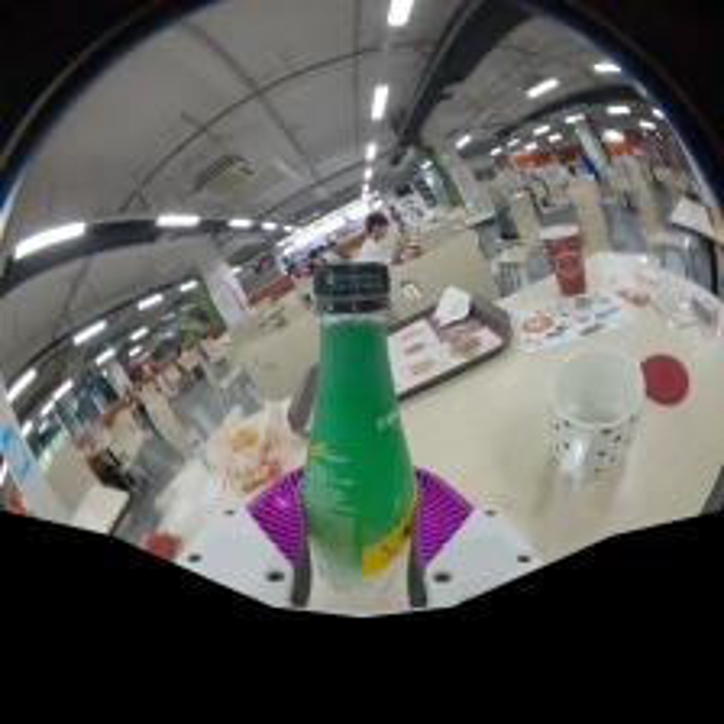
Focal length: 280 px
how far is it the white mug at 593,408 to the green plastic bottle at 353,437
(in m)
Approx. 0.241 metres
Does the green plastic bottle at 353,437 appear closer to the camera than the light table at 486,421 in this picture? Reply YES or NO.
YES
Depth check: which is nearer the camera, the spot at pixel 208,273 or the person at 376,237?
The person at 376,237
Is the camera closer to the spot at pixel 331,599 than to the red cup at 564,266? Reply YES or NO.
YES
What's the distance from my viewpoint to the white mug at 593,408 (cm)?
Approx. 19.3 centimetres
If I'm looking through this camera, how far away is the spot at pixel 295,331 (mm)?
Approx. 843 millimetres
